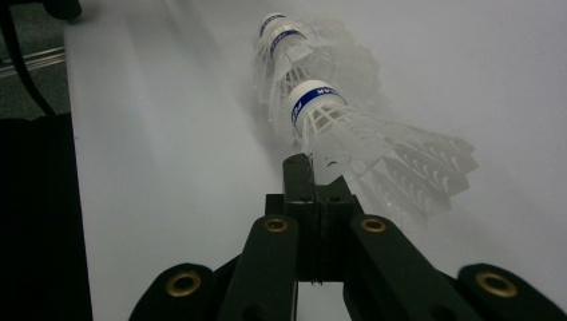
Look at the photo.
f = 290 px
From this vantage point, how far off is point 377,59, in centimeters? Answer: 22.1
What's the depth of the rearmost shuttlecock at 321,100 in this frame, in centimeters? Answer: 11.1
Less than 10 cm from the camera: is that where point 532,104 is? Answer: no
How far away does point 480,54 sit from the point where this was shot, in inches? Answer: 8.9
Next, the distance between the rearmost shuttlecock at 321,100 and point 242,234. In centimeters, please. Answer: 7.9
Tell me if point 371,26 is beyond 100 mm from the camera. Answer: yes
